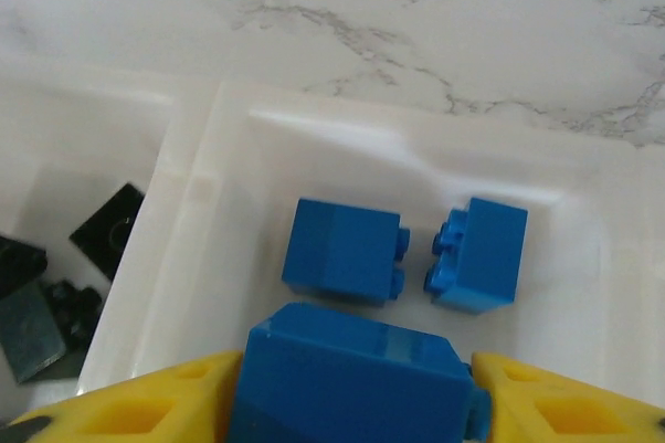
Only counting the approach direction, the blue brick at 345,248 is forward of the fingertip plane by 6.5 cm.
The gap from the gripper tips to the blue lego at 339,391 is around 1.9 cm.
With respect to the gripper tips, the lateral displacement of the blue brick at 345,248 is 0.4 cm to the left.
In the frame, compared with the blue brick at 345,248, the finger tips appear lower.
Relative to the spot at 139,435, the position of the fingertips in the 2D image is higher.
